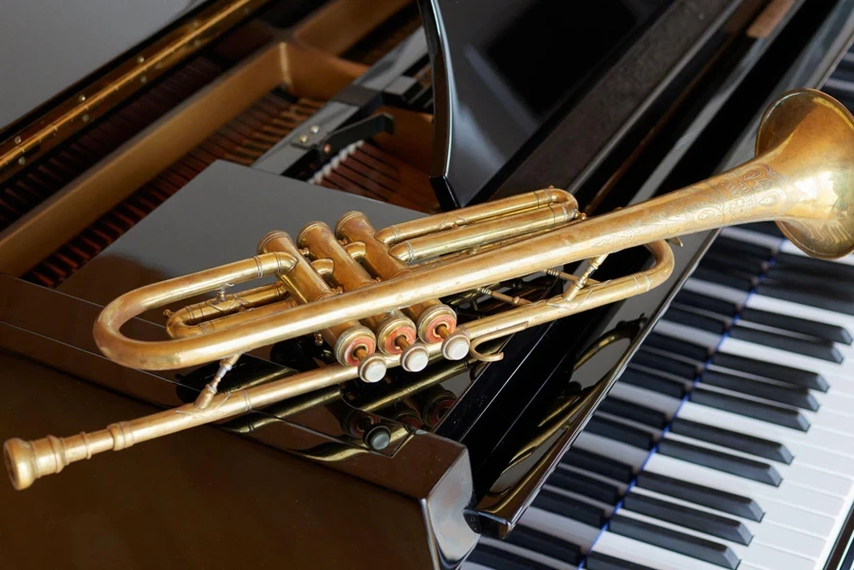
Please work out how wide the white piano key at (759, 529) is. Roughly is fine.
0.02 m
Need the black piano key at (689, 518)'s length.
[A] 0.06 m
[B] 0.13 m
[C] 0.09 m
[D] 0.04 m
[C]
